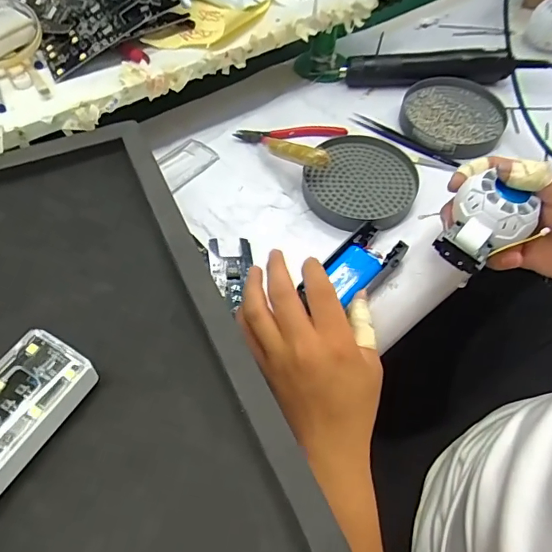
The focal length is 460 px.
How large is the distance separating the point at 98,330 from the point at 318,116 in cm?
37.2

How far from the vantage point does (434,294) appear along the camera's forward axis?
0.43 metres

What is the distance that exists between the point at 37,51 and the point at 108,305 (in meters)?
0.29

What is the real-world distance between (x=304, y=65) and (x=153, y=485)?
525 mm

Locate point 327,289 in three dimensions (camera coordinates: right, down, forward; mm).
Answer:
(35, 10, 318)

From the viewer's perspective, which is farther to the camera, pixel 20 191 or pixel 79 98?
pixel 79 98

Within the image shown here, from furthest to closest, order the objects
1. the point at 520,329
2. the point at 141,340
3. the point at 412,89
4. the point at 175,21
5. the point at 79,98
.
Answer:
the point at 520,329, the point at 412,89, the point at 175,21, the point at 79,98, the point at 141,340

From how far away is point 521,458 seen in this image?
1.123ft

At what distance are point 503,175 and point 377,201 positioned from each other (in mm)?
129

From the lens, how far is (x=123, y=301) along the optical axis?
1.019ft

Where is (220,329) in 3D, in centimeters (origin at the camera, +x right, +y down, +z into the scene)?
(-3.5, 3.4, 28.7)

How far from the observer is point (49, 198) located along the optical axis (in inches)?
14.05

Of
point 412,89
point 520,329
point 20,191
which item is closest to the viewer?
point 20,191

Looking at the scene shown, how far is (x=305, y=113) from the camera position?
0.55m

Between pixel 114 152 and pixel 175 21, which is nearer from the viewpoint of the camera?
pixel 114 152

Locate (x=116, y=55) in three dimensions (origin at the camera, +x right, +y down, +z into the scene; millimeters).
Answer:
(-148, -205, 425)

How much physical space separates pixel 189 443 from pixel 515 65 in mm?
583

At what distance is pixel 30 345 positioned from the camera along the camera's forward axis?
0.868 ft

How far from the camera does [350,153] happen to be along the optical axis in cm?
49.1

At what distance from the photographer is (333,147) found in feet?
1.62

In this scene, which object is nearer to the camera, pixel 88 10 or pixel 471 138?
pixel 88 10

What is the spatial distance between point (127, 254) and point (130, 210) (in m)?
0.04

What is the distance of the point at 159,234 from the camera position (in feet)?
1.08
